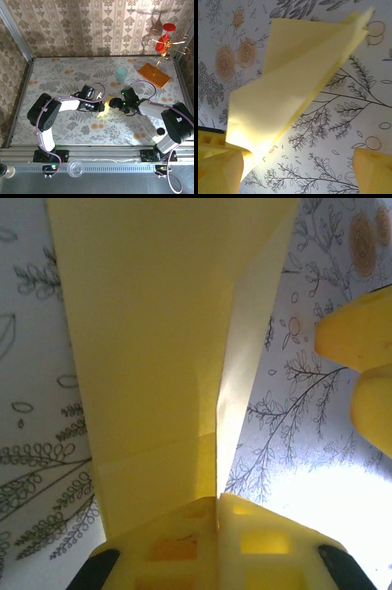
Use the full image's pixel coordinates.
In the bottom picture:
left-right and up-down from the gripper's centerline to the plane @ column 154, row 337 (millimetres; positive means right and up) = (-20, +44)
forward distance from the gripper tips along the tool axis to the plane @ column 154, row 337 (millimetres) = 29
